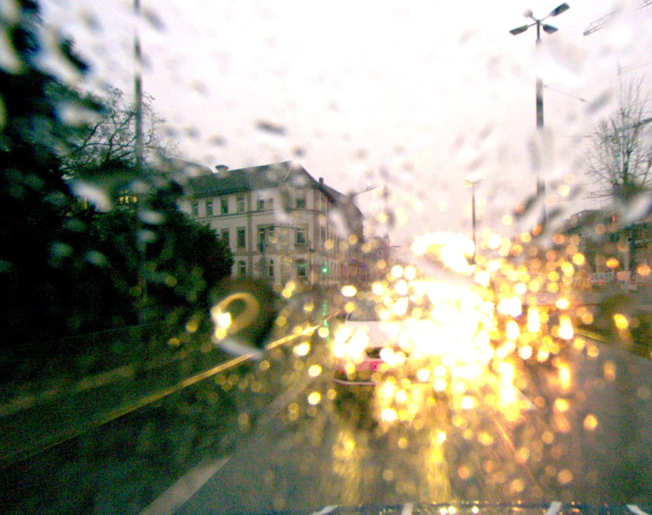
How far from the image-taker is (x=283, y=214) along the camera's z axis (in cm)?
4894

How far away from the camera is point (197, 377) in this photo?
9632mm

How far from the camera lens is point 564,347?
30.9 ft

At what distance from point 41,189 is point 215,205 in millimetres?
48538

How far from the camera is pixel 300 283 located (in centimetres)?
4891

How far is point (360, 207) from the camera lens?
80.6 meters

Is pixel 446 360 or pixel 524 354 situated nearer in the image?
pixel 446 360

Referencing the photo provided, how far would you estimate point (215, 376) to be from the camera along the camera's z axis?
8435 mm

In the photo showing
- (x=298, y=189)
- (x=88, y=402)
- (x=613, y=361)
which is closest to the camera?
(x=88, y=402)

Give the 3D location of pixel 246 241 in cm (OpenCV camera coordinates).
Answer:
(-847, -164, 5305)

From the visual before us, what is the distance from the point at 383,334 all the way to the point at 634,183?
941cm

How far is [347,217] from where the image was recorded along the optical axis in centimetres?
6943

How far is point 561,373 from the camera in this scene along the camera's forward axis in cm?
677

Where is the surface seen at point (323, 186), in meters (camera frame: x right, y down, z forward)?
(0.22, -7.75, 49.89)

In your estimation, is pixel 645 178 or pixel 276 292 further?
pixel 276 292

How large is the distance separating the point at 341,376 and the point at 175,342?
14.7 ft

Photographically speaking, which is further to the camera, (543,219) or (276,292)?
(276,292)

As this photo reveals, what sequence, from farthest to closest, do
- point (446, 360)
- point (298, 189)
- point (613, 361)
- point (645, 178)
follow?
point (298, 189)
point (645, 178)
point (613, 361)
point (446, 360)

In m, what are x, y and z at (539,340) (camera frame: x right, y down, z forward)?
(5.53, 2.14, 10.32)

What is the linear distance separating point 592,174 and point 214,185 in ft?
169

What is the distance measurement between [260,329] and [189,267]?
2855 millimetres

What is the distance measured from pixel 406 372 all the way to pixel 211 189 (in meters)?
53.1

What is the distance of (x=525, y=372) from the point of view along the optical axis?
1033 centimetres
